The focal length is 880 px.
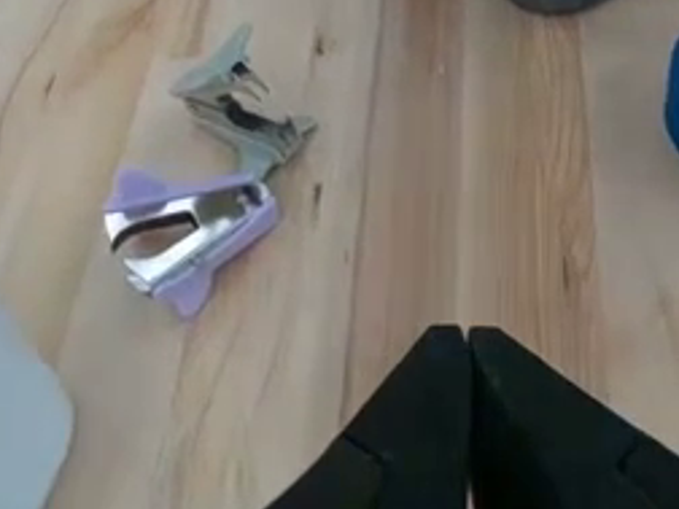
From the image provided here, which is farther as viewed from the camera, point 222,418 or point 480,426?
point 222,418

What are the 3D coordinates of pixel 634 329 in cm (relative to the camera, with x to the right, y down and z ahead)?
(8.6, 2.2, 25.0)

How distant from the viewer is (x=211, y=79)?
0.332 metres

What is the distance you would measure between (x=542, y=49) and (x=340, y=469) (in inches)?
10.93

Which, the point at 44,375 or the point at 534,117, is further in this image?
the point at 534,117

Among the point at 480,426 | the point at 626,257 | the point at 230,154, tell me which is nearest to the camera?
the point at 480,426

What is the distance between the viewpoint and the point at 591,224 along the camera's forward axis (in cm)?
27.3

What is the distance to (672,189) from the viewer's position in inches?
10.76

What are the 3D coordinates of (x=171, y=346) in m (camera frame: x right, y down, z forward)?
(-0.053, 0.029, 0.286)

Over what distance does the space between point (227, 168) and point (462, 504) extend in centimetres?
26.7

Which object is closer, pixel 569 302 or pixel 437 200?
pixel 569 302

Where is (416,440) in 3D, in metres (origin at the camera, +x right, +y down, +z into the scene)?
(0.007, 0.016, 0.074)

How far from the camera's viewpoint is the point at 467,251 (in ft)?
0.914

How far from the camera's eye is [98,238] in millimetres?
318

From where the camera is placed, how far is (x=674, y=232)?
0.868 feet

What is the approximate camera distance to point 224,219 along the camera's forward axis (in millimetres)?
291

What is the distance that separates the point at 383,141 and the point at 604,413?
9.44 inches

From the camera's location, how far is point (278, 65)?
0.347 meters

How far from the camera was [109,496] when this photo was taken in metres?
0.261

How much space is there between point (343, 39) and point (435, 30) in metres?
0.037

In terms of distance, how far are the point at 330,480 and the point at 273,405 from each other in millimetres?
200

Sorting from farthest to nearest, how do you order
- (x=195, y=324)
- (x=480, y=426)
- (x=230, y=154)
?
(x=230, y=154) → (x=195, y=324) → (x=480, y=426)

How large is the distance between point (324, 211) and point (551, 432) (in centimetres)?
22.9
